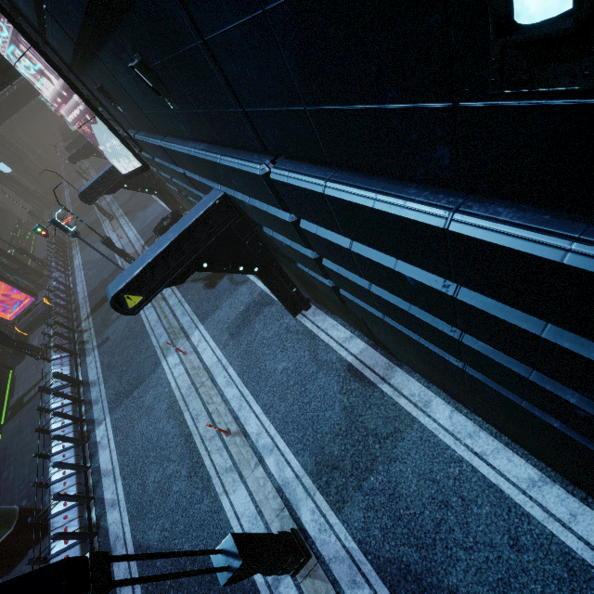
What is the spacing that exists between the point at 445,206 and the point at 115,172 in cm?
1779

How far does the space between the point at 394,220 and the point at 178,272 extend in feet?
18.7

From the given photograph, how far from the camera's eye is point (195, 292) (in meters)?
14.1

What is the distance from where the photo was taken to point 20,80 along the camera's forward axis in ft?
127

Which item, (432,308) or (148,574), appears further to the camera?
(148,574)

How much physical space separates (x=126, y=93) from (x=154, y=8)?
17.6ft

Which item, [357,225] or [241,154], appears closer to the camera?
[357,225]

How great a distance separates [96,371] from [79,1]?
45.8ft

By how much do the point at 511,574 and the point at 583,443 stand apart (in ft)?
11.4

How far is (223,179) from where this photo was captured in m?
6.16

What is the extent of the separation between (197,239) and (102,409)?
982cm

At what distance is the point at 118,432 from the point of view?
11.1 m

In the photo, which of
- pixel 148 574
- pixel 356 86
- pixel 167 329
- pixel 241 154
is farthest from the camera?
pixel 167 329

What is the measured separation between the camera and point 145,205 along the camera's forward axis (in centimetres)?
2512

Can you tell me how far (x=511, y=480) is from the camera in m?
5.61

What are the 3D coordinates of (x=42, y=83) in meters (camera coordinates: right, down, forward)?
(-28.50, -23.82, 33.22)

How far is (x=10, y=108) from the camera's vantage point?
127 ft

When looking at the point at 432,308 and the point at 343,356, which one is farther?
the point at 343,356

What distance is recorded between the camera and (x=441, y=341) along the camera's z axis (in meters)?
4.07

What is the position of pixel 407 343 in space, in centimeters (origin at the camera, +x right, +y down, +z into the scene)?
(199, 84, 533)

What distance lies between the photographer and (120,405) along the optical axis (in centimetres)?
1195

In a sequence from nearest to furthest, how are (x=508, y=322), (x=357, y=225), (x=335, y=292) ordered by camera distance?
(x=508, y=322) → (x=357, y=225) → (x=335, y=292)

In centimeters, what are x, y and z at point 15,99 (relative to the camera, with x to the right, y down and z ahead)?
(-3666, -2567, 3866)
